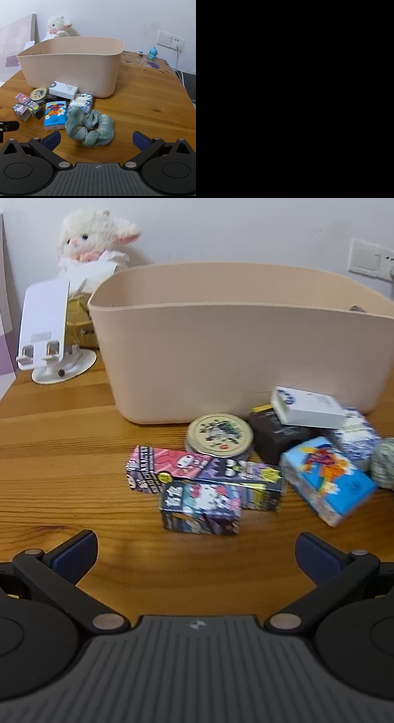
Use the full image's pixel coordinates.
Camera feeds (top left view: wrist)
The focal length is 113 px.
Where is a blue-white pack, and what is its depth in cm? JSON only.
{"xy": [81, 102], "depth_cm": 24.2}
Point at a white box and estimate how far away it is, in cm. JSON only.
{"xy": [63, 90], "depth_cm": 23.9}
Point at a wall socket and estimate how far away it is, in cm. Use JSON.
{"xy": [177, 41], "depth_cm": 45.9}
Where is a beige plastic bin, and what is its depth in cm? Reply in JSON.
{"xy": [74, 66], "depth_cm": 21.6}
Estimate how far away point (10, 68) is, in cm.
71.3
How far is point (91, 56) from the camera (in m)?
0.195
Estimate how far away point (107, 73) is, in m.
0.224
